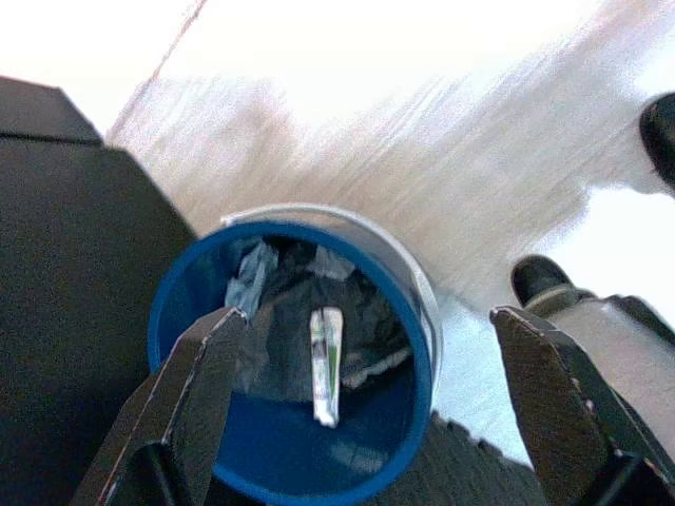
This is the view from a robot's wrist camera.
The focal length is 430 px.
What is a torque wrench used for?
A torque wrench is used to tighten a nut or bolt to a specific torque.
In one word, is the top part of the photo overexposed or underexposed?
Overexposed
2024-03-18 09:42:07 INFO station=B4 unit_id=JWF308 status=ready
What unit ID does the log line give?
The unit ID in the log line is JWF308.
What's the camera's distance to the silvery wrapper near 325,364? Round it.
54 centimeters.
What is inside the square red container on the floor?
The container is round and blue, not square and red, and it holds some crumpled material and a narrow white and green item.
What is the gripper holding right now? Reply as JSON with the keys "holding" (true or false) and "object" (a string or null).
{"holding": false, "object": null}
